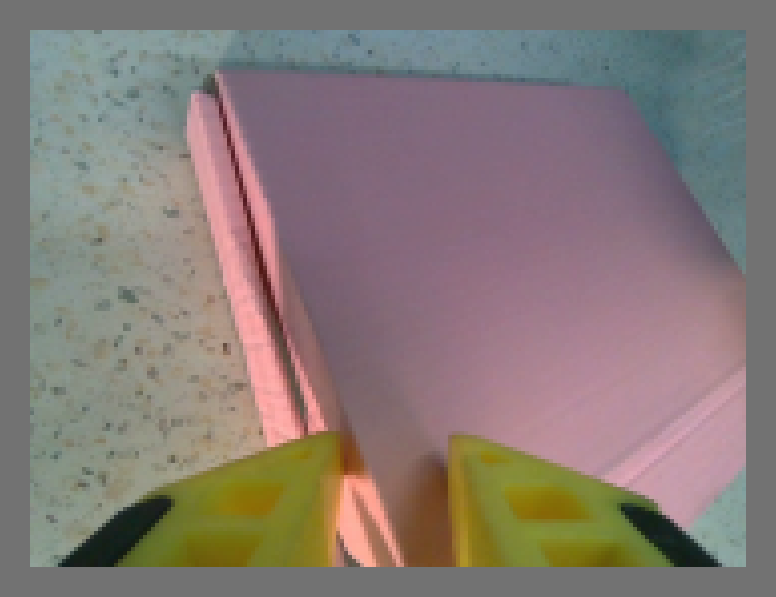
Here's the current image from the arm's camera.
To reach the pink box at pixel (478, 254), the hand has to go right.
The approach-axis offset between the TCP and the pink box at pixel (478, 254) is 4.6 centimetres.
